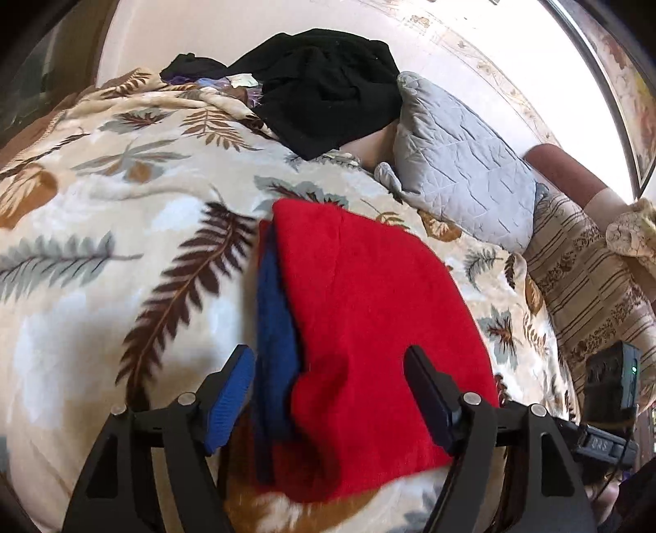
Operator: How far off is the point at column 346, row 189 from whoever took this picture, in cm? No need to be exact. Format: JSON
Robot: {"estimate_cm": 42}
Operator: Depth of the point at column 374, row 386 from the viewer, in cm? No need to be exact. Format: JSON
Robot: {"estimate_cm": 14}
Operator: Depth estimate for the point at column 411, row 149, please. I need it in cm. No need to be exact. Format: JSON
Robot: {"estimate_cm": 46}
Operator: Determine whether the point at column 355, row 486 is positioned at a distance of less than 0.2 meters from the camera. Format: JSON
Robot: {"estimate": true}
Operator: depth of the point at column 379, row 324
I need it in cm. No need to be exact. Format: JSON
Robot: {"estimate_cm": 18}
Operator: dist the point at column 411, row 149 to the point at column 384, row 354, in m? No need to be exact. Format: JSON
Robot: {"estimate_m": 0.47}
